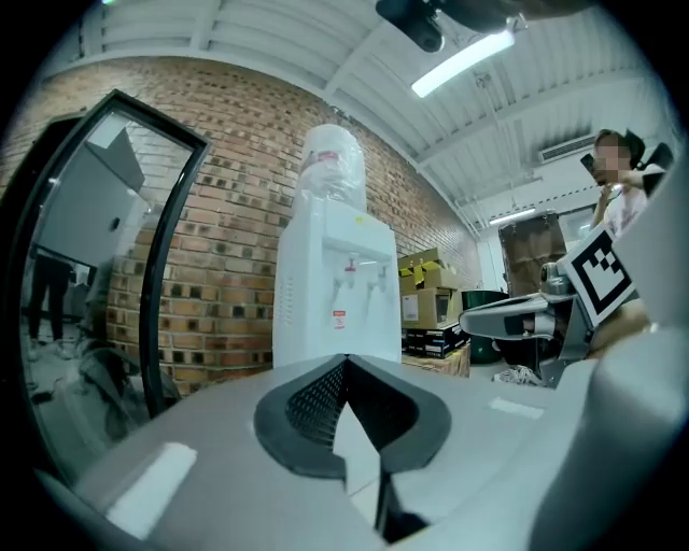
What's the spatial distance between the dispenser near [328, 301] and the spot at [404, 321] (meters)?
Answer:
0.737
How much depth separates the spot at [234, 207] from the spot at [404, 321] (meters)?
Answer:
0.340
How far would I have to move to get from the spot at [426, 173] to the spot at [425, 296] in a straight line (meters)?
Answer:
2.561
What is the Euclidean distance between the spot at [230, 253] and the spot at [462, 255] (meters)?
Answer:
3.456
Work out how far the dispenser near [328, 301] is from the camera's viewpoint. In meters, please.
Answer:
0.351
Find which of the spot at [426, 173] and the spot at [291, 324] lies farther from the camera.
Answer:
spot at [426, 173]
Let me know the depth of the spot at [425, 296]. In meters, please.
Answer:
0.840
